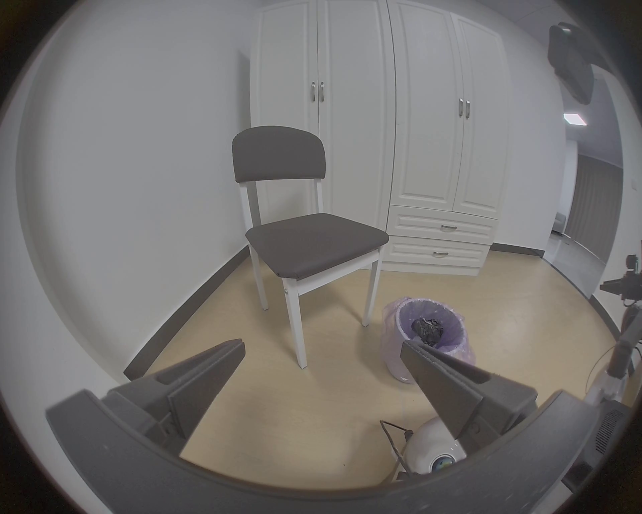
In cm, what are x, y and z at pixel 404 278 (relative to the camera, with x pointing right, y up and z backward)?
(54.7, -13.7, -105.0)

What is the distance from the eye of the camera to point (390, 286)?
3.230 feet

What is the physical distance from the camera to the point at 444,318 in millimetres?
487

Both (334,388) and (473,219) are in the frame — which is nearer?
(334,388)

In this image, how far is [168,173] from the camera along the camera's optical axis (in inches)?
22.17

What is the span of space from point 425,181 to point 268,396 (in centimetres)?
120.6

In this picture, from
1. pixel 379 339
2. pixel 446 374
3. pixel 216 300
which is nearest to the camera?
pixel 446 374

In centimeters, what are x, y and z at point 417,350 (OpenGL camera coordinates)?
(5.0, -4.7, -7.4)

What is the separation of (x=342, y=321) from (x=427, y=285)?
0.612 metres

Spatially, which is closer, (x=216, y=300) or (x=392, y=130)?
(x=392, y=130)

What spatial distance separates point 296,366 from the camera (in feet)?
1.883

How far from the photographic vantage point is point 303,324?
0.756 m

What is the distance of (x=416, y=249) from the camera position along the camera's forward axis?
1015 mm

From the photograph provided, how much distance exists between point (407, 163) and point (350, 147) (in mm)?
316

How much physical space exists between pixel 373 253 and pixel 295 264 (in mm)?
287

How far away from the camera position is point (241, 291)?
95.7 centimetres

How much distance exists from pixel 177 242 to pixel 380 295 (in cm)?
107.1

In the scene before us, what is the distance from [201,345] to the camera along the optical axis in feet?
2.023

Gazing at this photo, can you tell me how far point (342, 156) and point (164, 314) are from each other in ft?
3.828

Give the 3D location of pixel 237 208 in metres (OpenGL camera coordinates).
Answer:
(-0.584, 0.347, -1.142)

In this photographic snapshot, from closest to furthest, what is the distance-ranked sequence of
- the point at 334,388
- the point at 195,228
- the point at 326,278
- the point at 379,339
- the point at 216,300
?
the point at 326,278, the point at 334,388, the point at 379,339, the point at 195,228, the point at 216,300

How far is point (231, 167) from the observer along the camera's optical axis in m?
1.003

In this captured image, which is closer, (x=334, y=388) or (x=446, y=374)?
(x=446, y=374)
